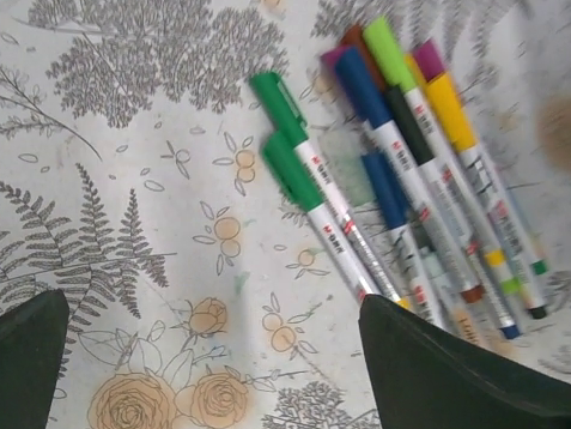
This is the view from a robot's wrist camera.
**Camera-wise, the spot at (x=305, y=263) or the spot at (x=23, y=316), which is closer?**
the spot at (x=23, y=316)

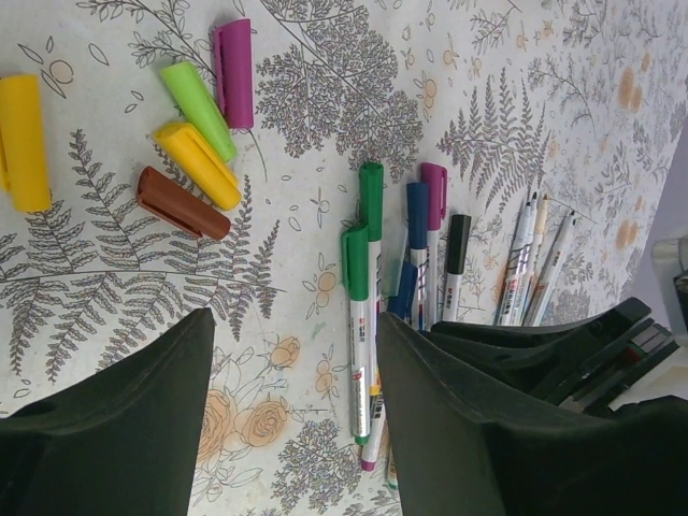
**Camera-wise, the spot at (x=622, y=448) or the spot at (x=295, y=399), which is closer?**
the spot at (x=622, y=448)

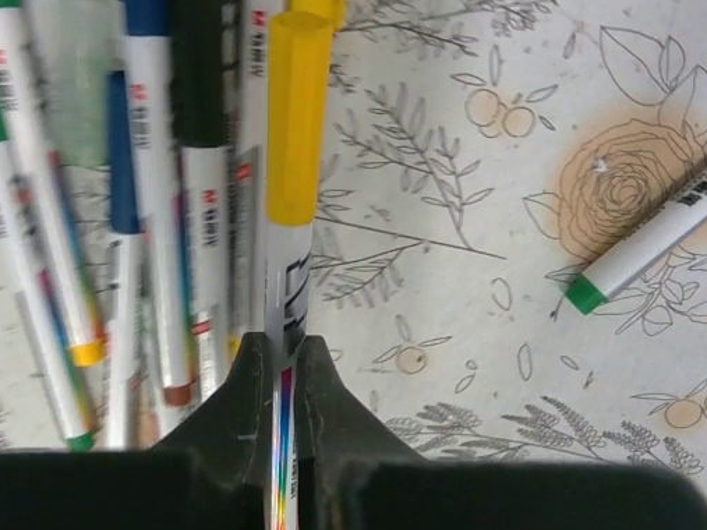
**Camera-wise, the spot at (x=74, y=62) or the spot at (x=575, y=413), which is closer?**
the spot at (x=74, y=62)

